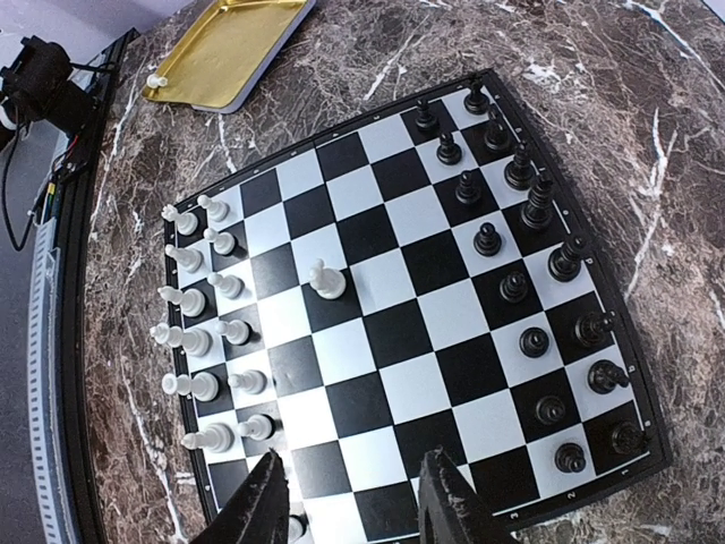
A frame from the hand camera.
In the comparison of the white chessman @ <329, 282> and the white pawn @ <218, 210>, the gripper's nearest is the white chessman.
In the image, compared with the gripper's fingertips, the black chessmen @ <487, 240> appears higher.
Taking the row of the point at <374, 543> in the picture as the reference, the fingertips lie above it.
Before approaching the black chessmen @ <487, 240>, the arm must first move 2.8 inches to the right and 0.7 inches up.
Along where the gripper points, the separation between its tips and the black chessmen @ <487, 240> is 5.0 inches.
